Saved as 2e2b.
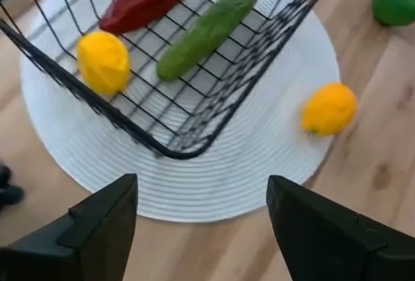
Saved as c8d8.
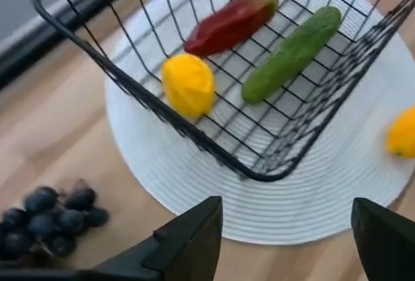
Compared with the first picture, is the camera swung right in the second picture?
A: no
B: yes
A

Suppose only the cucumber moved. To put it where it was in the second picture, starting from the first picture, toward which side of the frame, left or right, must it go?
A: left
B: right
B

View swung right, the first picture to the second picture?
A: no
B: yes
A

